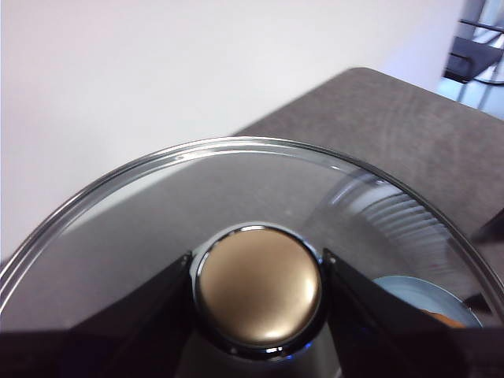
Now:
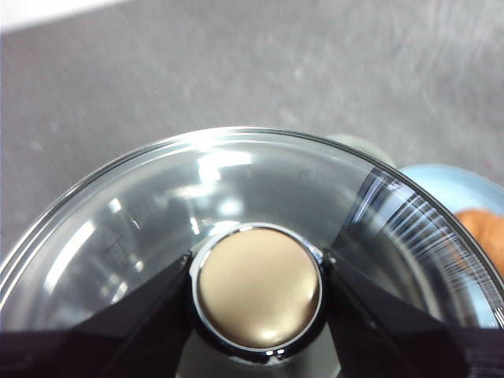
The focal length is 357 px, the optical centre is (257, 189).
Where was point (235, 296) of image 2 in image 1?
moved
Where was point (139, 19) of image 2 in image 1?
[174, 190]
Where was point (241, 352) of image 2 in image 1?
moved
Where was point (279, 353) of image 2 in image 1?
moved
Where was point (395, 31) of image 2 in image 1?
hidden
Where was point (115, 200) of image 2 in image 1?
hidden
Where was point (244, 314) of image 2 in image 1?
moved
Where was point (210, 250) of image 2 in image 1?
moved
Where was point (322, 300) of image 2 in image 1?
on the gripper
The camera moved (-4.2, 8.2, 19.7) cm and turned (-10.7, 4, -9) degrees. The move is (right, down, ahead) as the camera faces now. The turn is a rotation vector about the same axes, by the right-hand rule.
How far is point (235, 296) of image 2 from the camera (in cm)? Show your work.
Match in image 1: it moved, so can't triangulate
Depth by eye ≈ 9.9 cm
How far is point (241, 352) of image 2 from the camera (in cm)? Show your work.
Match in image 1: it moved, so can't triangulate
Depth by eye ≈ 9.2 cm
